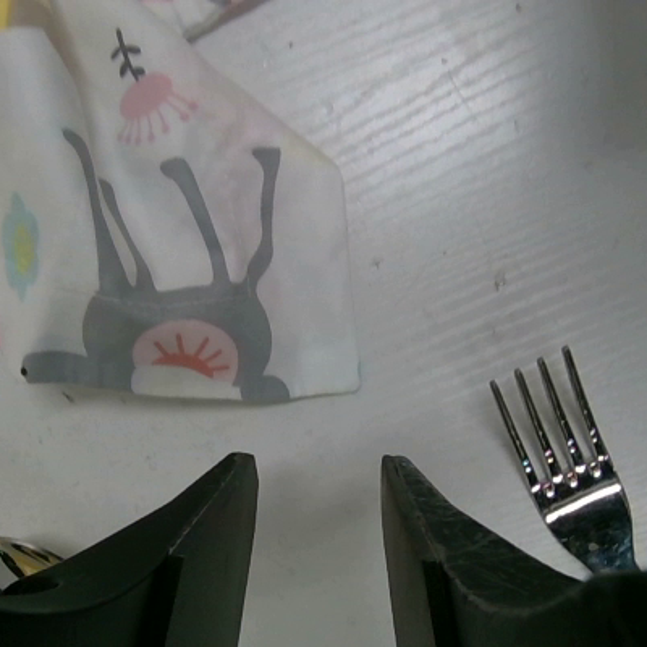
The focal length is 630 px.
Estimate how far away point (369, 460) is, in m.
0.186
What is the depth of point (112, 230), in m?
0.184
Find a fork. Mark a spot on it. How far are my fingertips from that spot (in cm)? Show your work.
Where the fingertips would meet: pixel (314, 466), depth ≈ 14.9 cm
Fork: pixel (581, 502), depth ≈ 17.9 cm
Forward = object depth − fingertip depth = 17.9 − 14.9 = 3.0 cm
Right of the fingertips ≈ 7.5 cm
Down from the fingertips ≈ 1.4 cm
Straight-line distance = √(forward² + right² + down²) = √(3.0² + 7.5² + 1.4²) = 8.2 cm
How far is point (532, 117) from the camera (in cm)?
16.7
